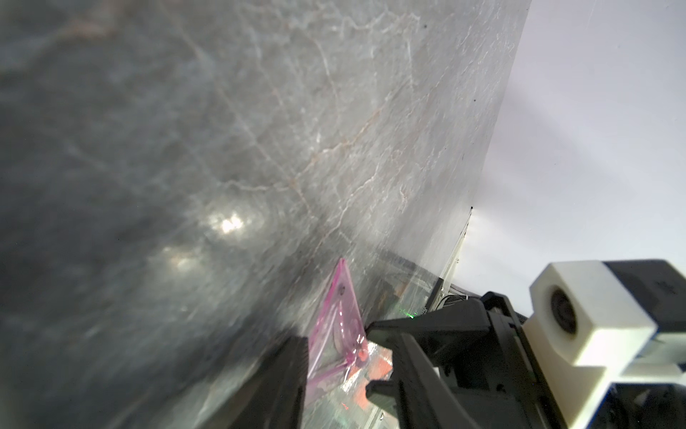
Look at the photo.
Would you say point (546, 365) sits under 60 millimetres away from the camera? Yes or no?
No.
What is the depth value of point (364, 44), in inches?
About 3 inches.
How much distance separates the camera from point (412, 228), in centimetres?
About 18 centimetres.
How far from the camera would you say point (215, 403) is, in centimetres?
About 7 centimetres.
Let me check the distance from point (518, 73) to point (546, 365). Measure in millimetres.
About 409 millimetres.
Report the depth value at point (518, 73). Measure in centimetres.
About 38 centimetres.
